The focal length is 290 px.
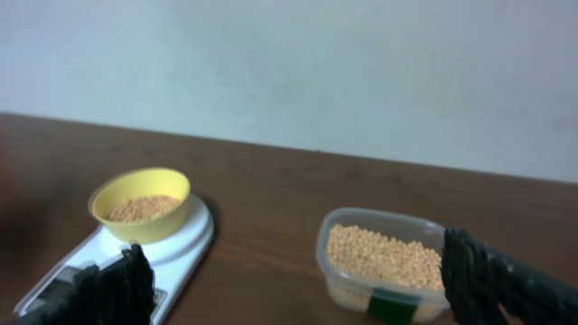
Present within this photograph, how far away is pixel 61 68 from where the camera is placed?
719mm

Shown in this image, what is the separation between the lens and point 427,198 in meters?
0.535

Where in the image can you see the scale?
[180,248]

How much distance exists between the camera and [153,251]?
35.5cm

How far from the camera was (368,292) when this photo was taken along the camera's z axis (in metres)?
0.288

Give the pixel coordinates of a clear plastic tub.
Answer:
[389,262]

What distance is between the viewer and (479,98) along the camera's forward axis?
55.1cm

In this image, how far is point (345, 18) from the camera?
536mm

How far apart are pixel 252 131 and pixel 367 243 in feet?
1.347

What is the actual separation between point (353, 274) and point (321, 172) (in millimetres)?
317

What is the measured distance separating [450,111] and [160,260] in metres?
0.566

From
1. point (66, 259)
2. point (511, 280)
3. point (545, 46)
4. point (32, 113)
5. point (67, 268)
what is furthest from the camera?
point (32, 113)

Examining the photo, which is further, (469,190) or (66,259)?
(469,190)

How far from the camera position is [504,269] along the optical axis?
68 mm

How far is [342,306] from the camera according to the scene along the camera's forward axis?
33.8 cm

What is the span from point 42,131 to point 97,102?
0.147m

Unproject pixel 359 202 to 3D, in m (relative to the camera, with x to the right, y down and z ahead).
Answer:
(0.130, 0.073, 0.516)

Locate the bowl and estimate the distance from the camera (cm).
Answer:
[140,200], 41.2 cm

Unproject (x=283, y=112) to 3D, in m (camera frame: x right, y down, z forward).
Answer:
(-0.007, -0.107, 0.647)
